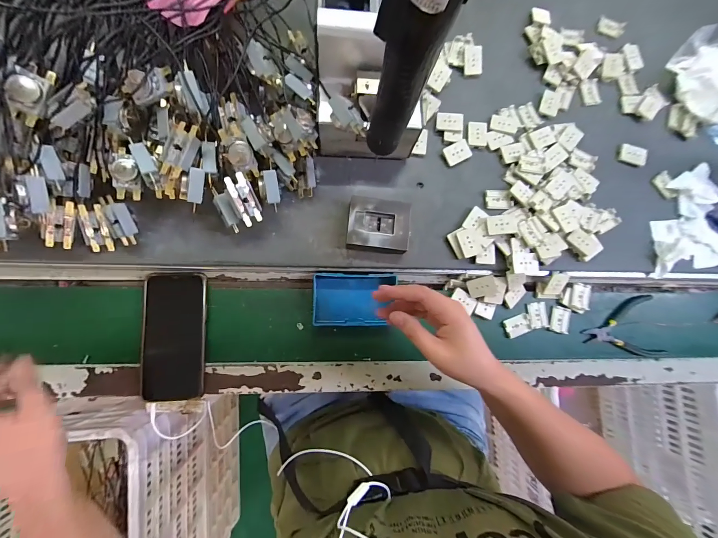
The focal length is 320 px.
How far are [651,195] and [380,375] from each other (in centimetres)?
48.5

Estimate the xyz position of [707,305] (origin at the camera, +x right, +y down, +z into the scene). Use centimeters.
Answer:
(56.3, 5.9, 51.1)

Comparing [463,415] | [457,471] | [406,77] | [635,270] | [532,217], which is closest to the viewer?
[406,77]

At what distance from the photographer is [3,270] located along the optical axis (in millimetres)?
393

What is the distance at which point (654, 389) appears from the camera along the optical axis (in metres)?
0.765

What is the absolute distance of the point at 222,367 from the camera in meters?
0.420

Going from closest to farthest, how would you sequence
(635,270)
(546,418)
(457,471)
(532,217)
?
(546,418) < (457,471) < (532,217) < (635,270)

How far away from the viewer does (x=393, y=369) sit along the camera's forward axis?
1.443 feet

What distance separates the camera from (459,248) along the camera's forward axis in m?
0.427

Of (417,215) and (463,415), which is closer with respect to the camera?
(417,215)

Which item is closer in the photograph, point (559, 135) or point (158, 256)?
point (158, 256)

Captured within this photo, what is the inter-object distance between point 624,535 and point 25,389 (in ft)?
1.854

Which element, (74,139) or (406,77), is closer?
(406,77)

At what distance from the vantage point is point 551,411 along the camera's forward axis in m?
0.341

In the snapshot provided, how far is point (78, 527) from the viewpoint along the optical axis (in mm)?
302

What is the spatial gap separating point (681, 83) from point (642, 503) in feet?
1.870

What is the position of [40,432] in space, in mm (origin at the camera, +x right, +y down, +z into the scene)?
(-301, 155, 299)

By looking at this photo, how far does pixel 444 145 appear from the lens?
45.0 centimetres

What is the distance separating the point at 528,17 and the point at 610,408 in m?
0.965

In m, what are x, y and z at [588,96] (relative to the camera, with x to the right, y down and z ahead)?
(0.341, -0.256, 0.469)

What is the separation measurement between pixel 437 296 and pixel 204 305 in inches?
11.94

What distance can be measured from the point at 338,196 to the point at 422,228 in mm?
123

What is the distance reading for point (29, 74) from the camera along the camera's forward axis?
311 millimetres
